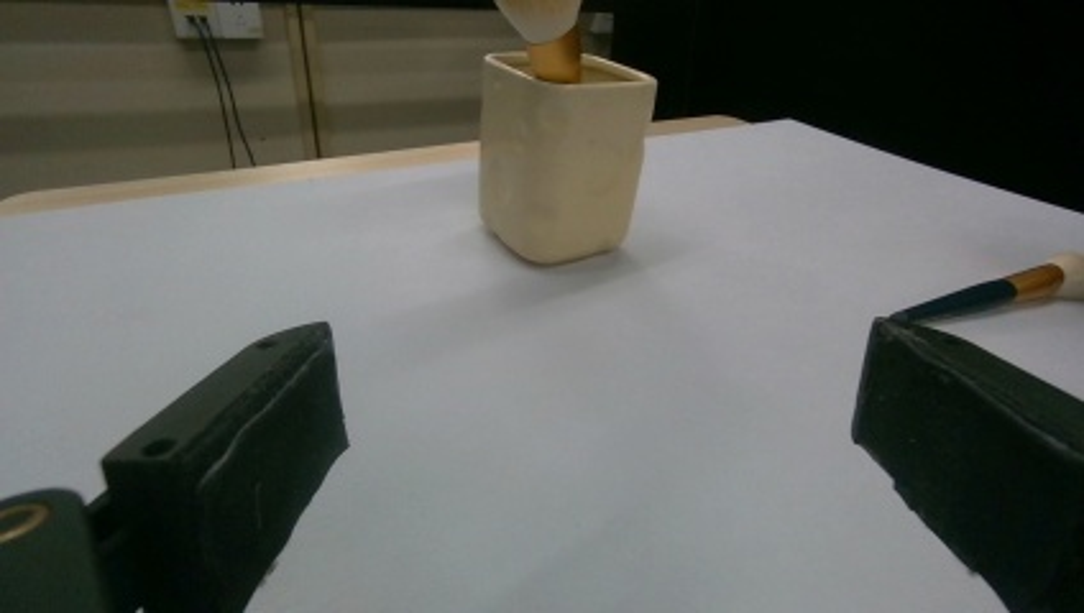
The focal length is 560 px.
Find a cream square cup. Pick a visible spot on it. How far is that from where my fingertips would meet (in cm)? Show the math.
Where the fingertips would meet: at (589, 343), depth ~ 11.4 cm
Cream square cup: at (566, 154), depth ~ 29.6 cm
Forward = object depth - fingertip depth = 29.6 - 11.4 = 18.2 cm
Right of the fingertips ~ 0.3 cm
Down from the fingertips ~ -8.9 cm
Straight-line distance = sqrt(forward**2 + right**2 + down**2) = sqrt(18.2**2 + 0.3**2 + (-8.9)**2) = 20.3 cm
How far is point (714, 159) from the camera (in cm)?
54.8
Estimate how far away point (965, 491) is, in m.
0.067
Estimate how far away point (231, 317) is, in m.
0.273
